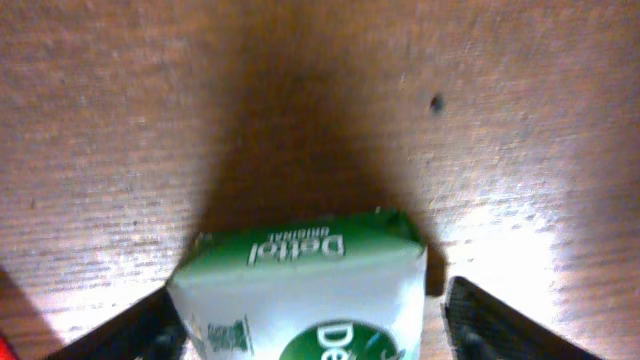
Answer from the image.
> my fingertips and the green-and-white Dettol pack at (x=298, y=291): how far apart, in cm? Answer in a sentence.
Measured from the fingertips, the green-and-white Dettol pack at (x=298, y=291) is 3.4 cm away.
